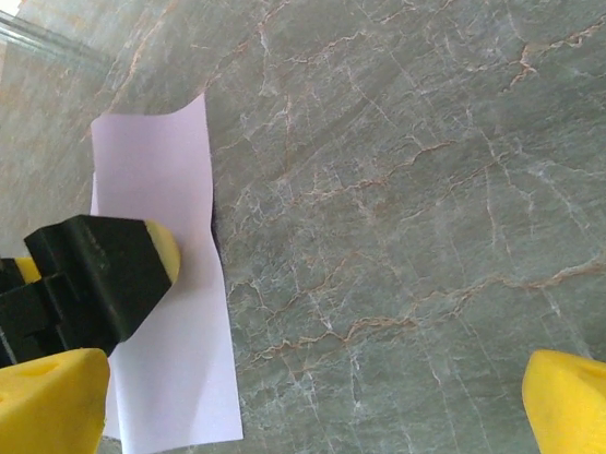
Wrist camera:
Q1. What's the straight distance from the spot at (202, 381) over to the sheet near (154, 160)?
A) 14.5 centimeters B) 5.6 centimeters C) 9.0 centimeters
A1. A)

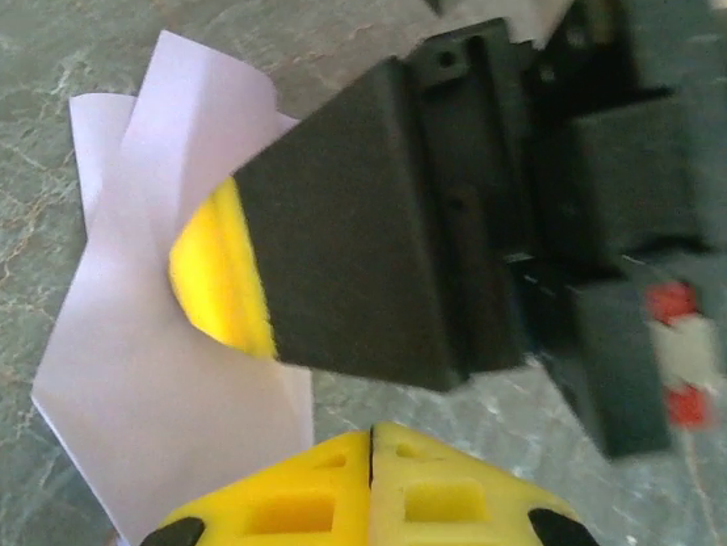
Q2. What's the straight distance from the paper near (158, 391) over to the spot at (677, 8)?
A) 3.3 centimeters B) 5.0 centimeters C) 11.6 centimeters D) 7.6 centimeters
A2. C)

